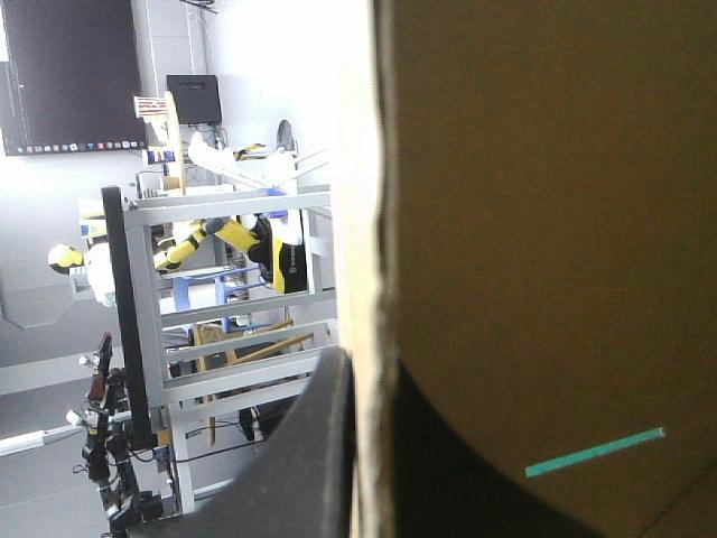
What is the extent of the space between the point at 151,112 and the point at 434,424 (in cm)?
437.8

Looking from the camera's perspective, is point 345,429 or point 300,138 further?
point 300,138

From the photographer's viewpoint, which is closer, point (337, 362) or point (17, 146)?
point (337, 362)

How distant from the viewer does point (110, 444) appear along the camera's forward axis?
2331 millimetres

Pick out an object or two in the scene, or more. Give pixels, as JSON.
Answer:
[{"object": "board", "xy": [538, 224]}]

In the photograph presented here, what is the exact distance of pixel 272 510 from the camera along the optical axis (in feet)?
0.207

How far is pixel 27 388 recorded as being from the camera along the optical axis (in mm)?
4044

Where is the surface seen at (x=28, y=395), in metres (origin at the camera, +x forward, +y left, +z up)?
(3.955, 2.297, -1.086)

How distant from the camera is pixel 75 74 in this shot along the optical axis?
4.021m

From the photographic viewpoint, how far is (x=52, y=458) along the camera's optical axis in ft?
10.374

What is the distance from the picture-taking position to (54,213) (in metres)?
4.096

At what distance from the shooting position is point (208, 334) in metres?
3.429

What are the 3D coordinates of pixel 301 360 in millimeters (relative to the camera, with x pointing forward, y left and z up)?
(2387, 224, -512)

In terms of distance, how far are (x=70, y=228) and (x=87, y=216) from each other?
0.459 metres

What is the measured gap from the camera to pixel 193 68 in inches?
173.02

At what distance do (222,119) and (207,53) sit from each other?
22.85 inches

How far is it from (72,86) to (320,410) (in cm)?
457.0

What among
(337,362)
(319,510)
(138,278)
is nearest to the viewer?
(319,510)
